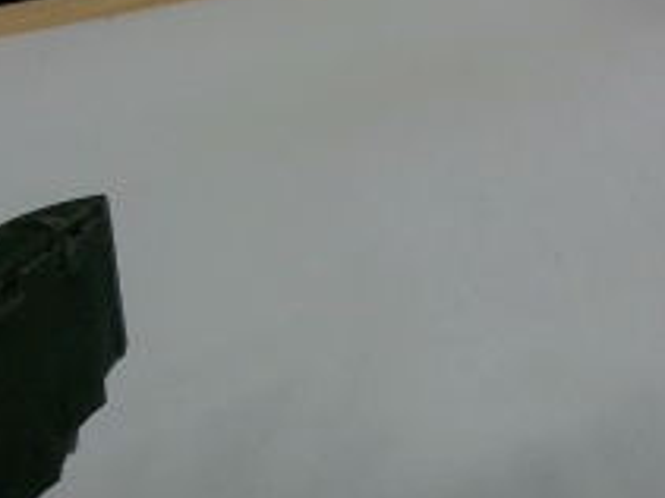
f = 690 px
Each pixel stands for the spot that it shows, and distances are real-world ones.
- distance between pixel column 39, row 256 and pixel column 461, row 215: 18.7 centimetres
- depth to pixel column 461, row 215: 24.5 centimetres
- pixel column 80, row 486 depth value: 17.9 centimetres
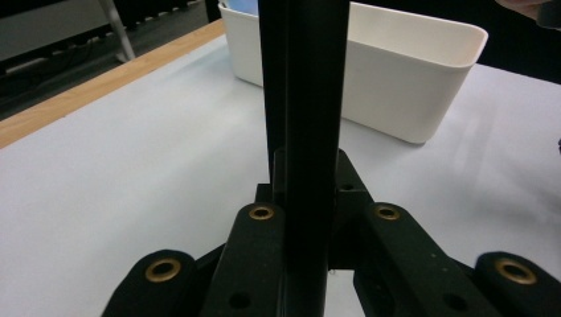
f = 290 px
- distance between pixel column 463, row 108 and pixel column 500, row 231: 17.1 centimetres
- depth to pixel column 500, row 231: 23.2 centimetres
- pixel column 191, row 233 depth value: 23.5 centimetres
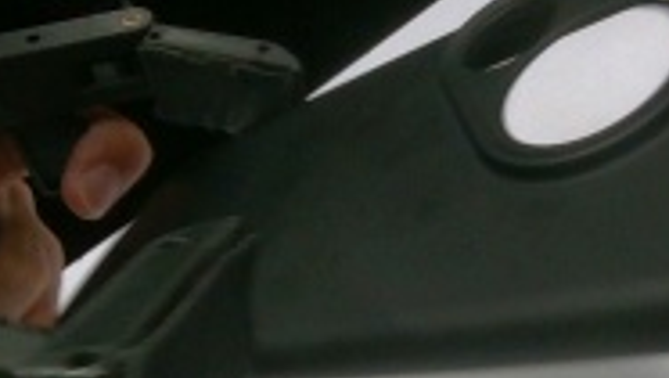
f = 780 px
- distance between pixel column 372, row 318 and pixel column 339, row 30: 120.9 centimetres
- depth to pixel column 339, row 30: 129.6 centimetres
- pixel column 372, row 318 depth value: 11.9 centimetres
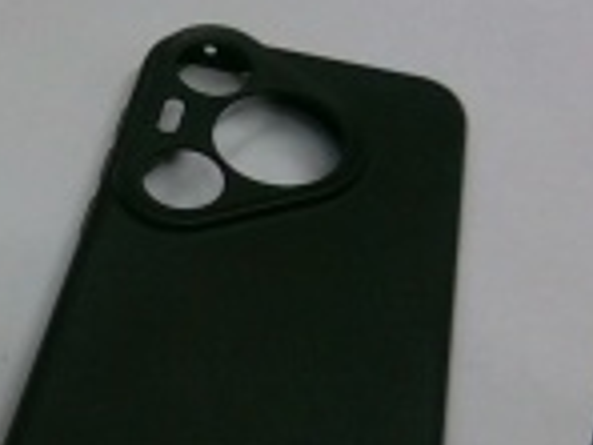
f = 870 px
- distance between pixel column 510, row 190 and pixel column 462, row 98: 3.0 centimetres
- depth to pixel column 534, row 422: 18.5 centimetres
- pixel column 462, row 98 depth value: 24.0 centimetres
